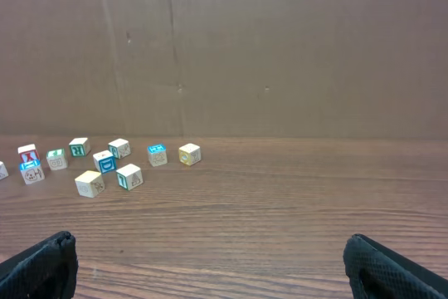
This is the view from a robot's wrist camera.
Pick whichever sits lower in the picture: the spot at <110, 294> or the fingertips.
The spot at <110, 294> is lower in the picture.

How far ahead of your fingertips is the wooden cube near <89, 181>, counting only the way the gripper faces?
That'd be 29.5 centimetres.

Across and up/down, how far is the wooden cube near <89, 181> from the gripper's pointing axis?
Go 20.6 centimetres to the left and 15.5 centimetres down.

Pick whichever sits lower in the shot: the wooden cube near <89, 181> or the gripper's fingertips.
In the shot, the gripper's fingertips appear lower than the wooden cube near <89, 181>.

